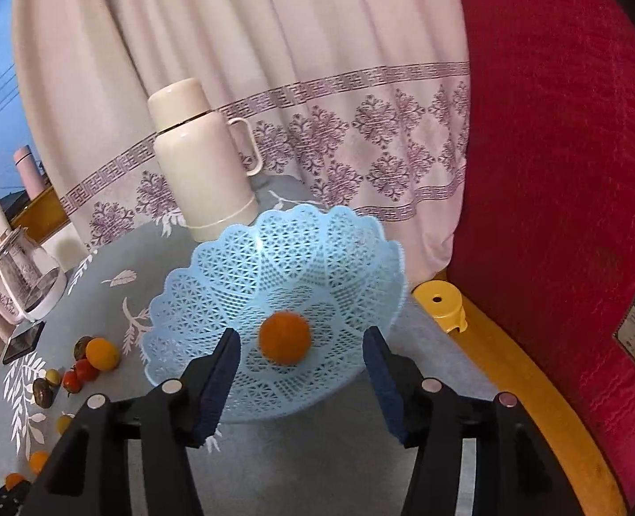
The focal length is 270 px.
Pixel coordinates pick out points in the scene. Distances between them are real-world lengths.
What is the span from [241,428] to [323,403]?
62mm

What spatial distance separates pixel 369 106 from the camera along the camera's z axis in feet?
2.002

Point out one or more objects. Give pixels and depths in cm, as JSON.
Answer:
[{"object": "small orange fruit", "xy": [284, 337], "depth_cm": 18.4}]

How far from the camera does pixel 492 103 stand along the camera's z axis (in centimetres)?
65.3

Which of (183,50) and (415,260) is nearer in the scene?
(183,50)

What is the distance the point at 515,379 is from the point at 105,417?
109.0 cm

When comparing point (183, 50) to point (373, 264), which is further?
point (183, 50)

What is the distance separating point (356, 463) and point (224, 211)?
35.5cm

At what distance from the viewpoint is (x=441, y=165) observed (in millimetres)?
784

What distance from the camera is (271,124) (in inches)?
23.88

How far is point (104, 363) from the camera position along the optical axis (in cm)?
21.2

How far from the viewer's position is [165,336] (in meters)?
0.202

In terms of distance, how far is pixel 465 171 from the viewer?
0.876 m

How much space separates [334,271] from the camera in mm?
252

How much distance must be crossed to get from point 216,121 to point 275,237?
0.202 meters

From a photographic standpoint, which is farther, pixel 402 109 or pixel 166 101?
pixel 402 109

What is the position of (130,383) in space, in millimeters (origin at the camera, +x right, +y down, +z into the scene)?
(-187, 127, 205)

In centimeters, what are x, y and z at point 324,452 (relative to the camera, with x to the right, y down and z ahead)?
(0.6, 11.9, 13.6)
